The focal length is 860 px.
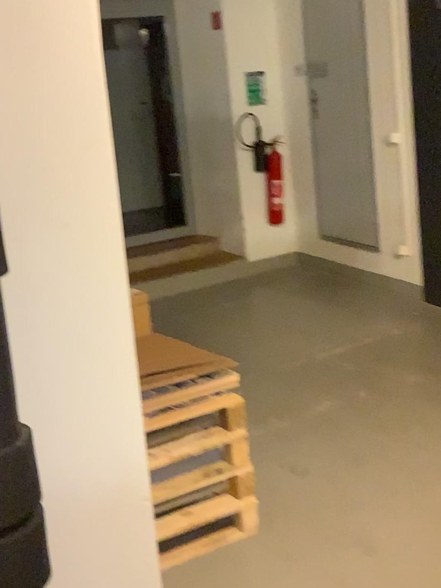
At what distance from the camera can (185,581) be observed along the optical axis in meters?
2.90

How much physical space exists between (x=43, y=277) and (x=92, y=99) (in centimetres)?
42

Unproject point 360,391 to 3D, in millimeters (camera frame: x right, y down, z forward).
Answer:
(700, 486, 4382)

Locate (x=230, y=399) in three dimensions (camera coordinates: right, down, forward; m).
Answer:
(0.03, 0.37, 3.07)

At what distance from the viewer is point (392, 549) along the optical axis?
9.75 feet

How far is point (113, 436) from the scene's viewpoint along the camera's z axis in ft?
6.81

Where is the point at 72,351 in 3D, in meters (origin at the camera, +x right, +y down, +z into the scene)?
(-0.34, 0.13, 2.00)

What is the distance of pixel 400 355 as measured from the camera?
16.0 feet

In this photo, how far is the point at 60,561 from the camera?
2.14m

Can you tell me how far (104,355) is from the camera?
6.61ft

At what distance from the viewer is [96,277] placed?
77.0 inches

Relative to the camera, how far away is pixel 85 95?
1875 millimetres

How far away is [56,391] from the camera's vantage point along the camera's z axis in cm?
202
